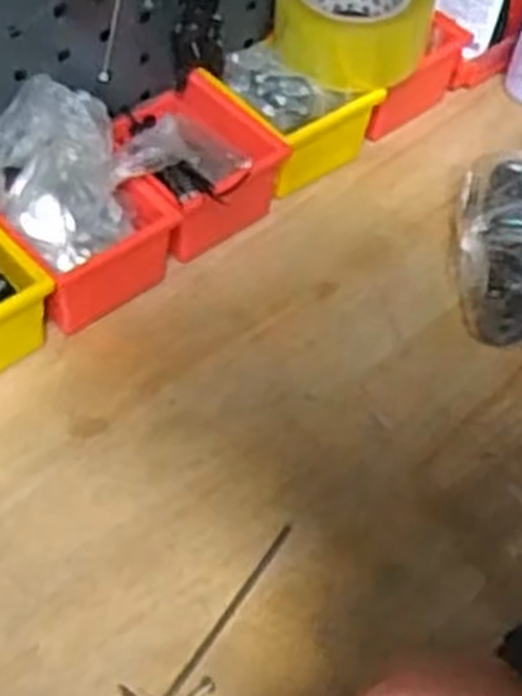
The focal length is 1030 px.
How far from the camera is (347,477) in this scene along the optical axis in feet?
2.212

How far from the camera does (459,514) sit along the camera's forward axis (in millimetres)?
665

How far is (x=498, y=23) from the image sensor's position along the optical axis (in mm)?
928

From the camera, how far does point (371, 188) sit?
84.2 centimetres

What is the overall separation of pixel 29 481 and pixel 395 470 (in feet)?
0.770

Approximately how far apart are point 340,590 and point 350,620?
0.062ft

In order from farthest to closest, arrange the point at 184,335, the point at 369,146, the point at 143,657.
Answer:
the point at 369,146 → the point at 184,335 → the point at 143,657

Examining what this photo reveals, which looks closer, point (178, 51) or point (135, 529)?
point (135, 529)

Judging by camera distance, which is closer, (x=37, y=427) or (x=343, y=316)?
(x=37, y=427)

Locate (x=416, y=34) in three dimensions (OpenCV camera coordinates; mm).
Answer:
(119, -241, 792)

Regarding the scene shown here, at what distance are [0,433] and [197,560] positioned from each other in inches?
6.05

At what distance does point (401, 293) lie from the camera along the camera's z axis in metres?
0.775

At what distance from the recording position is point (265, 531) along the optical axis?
0.646 meters

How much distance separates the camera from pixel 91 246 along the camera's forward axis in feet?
2.295

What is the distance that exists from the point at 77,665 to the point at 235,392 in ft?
0.690

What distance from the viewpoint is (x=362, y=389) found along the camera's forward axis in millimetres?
715

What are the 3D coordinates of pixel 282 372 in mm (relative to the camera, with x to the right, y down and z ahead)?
(14, 17, 718)

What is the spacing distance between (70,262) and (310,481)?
21.6 cm

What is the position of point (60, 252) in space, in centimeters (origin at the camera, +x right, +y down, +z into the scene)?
(-13.6, -6.5, 69.0)

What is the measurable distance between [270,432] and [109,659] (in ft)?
0.598

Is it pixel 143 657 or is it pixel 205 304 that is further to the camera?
pixel 205 304

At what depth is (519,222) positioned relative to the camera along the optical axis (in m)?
0.741

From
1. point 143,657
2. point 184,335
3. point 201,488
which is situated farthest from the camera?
point 184,335
